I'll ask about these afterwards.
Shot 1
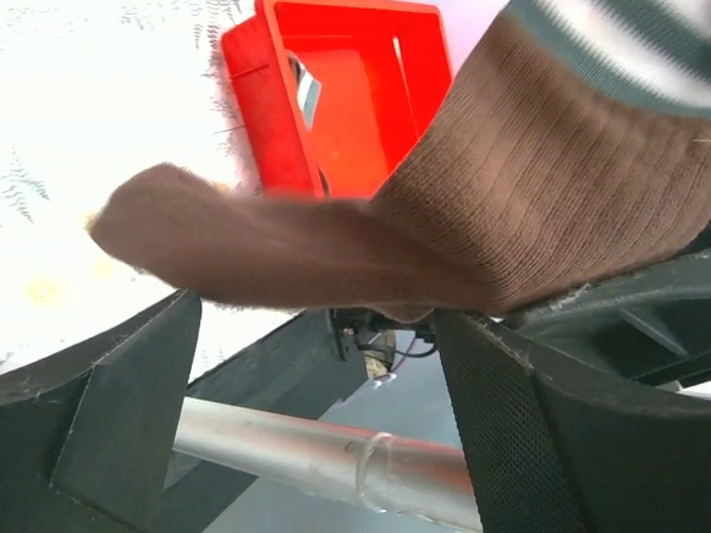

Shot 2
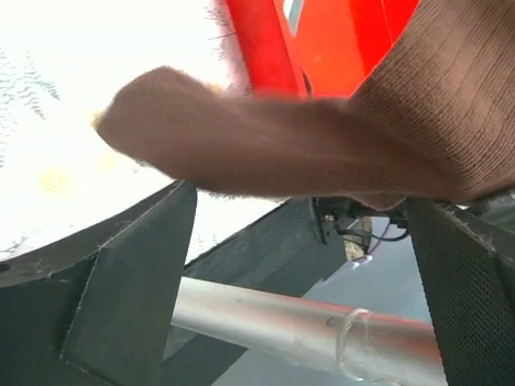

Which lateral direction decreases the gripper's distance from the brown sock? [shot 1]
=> right
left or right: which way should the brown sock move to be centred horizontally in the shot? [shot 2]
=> left
